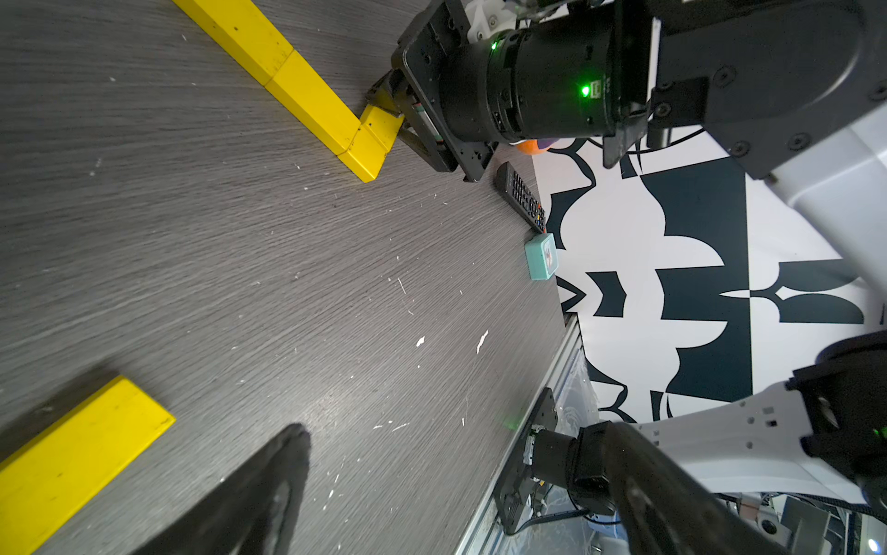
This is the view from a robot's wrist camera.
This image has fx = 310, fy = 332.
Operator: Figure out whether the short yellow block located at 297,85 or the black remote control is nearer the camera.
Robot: The short yellow block.
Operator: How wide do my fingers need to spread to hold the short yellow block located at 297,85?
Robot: Maybe 3.3 cm.
